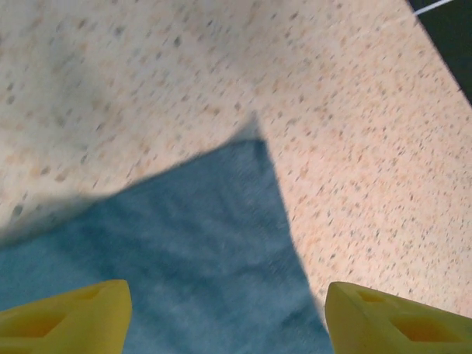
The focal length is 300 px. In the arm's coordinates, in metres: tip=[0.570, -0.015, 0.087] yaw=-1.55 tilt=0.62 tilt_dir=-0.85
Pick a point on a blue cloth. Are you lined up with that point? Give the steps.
Blue cloth: at (196, 238)
Going straight down, the gripper lands at: (163, 242)
Error right in the image ≈ 0.018 m
Error up in the image ≈ 0.000 m
Image right, in the arm's axes = (cos(yaw), sin(yaw)) = (cos(-1.55), sin(-1.55)) = (0.021, -1.000)
Image up, in the arm's axes = (-sin(yaw), cos(yaw)) = (1.000, 0.021)
Move = error right * image right + error up * image up = 0.018 * (0.021, -1.000) + 0.000 * (1.000, 0.021) = (0.000, -0.018) m
Target = tip + move = (0.570, -0.015) + (0.000, -0.018) = (0.570, -0.033) m
Distance to move = sqrt(0.000^2 + (-0.018)^2) = 0.018 m
Lined up (within 0.02 m)? 0.018 < 0.02, so yes
